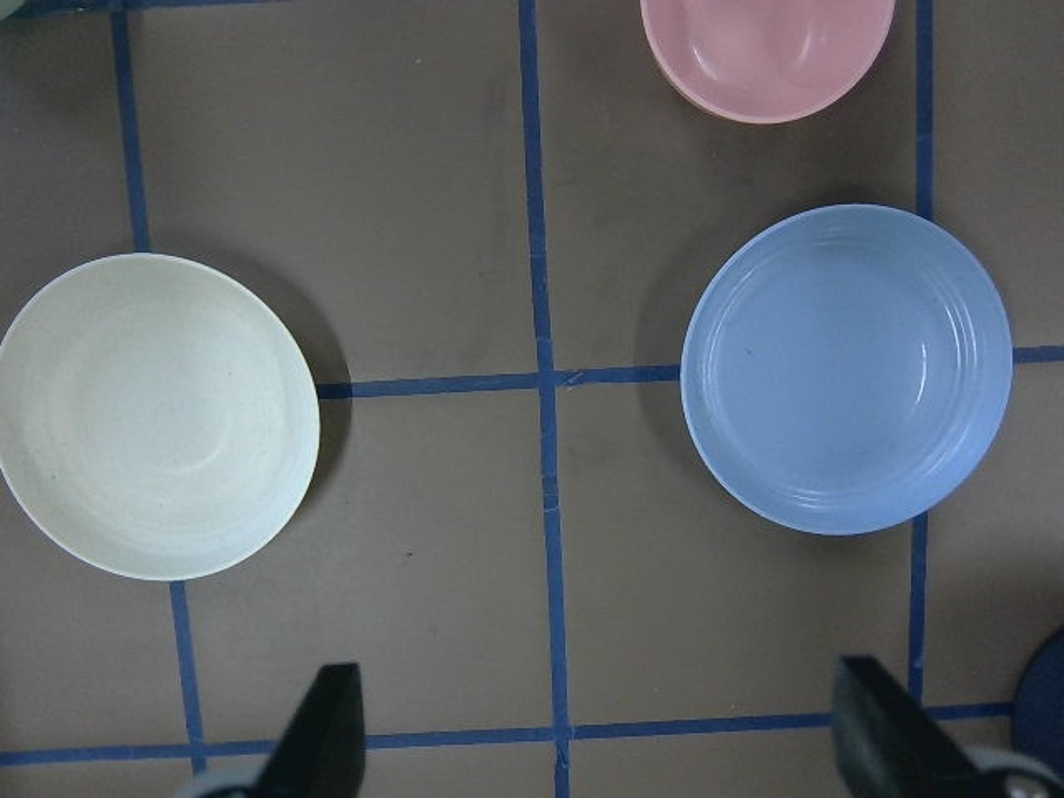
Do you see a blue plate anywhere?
yes

